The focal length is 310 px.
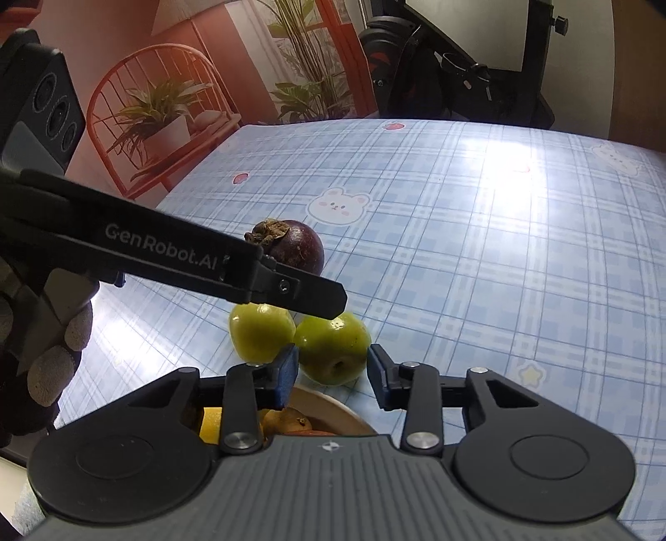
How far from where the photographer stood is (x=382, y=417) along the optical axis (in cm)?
16.3

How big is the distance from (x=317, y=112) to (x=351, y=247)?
0.86 m

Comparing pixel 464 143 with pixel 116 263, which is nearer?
pixel 116 263

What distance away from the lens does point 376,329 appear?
0.663 feet

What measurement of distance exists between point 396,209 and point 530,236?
11.9cm

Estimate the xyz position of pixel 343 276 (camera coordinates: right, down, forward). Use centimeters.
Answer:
(1.0, 0.3, 23.9)

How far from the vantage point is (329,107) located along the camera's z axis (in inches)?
37.57

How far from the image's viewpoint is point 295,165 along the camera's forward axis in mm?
380

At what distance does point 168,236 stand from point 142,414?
4.6 centimetres

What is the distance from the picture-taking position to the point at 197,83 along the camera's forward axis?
69.7cm

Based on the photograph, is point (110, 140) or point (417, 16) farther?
point (417, 16)

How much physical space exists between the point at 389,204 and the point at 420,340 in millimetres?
137

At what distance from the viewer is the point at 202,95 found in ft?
2.38

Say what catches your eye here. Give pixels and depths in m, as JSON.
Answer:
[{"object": "bowl", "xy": [333, 401], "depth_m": 0.149}, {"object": "green fruit", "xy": [333, 349], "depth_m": 0.135}, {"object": "dark purple mangosteen", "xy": [300, 247], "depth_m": 0.210}]

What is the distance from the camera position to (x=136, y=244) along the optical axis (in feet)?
0.23

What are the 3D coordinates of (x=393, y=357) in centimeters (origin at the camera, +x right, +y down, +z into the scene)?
(3.9, 5.2, 18.6)

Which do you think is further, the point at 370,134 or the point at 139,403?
the point at 370,134

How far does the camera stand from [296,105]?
0.90 m
